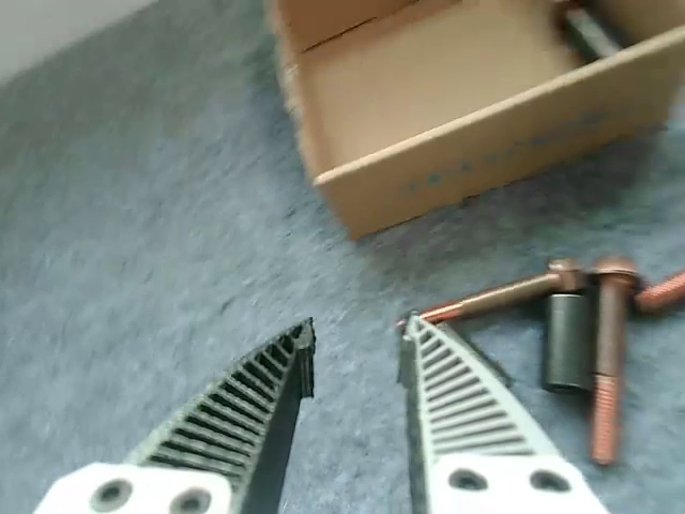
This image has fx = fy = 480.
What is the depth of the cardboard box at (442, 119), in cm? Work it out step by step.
Physical size ≈ 16.1 cm
Edge pixels: (293, 119), (664, 119)
Size in the image = 664 - 293 = 371 px
Depth = focal length × physical size / size in the image = 480 × 16.1 / 371 = 20.8 cm
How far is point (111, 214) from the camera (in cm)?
30.7
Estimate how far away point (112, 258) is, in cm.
29.0
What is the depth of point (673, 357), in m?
0.173
